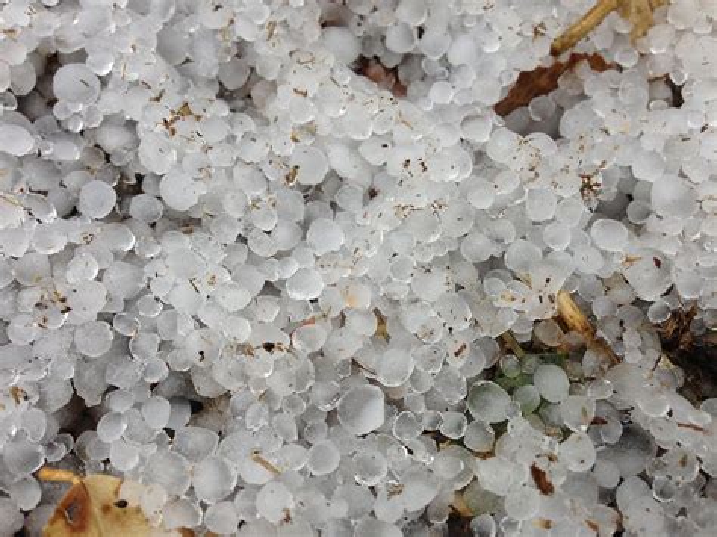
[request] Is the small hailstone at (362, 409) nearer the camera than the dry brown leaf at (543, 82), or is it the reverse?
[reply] the small hailstone
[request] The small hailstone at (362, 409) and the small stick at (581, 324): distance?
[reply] around 4.1 centimeters
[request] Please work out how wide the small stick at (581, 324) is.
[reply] around 0.3 centimeters
